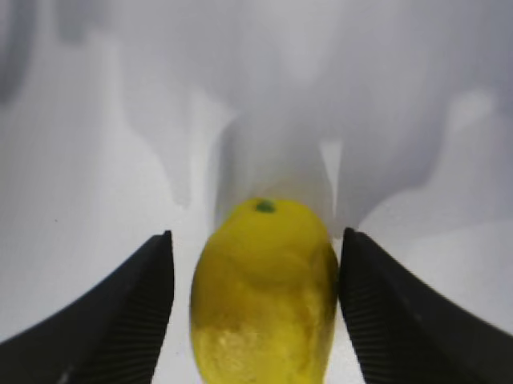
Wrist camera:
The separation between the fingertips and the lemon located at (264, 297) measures 2 cm.
